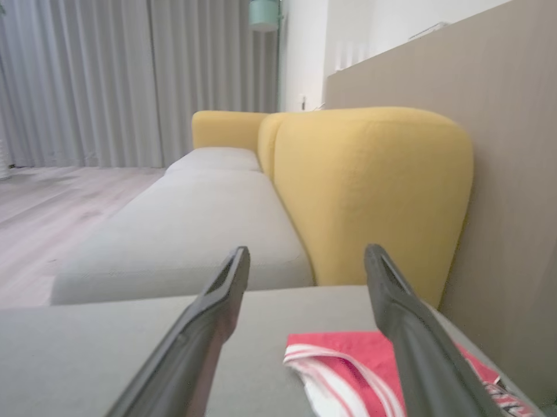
The estimated depth of point (418, 279) from the camera is 0.62 m.
Between the yellow backrest near (373, 185) and point (186, 44), the more distant from the lens is point (186, 44).
Point (201, 150) lies at roughly 2.44 m from the camera.
The distance between the lens and point (110, 144) is 3.53 m.
Measured from the camera, point (51, 235) is 1.63 m away.
The real-world distance between point (105, 32) and the yellow backrest near (373, 185) is approximately 3.71 m.
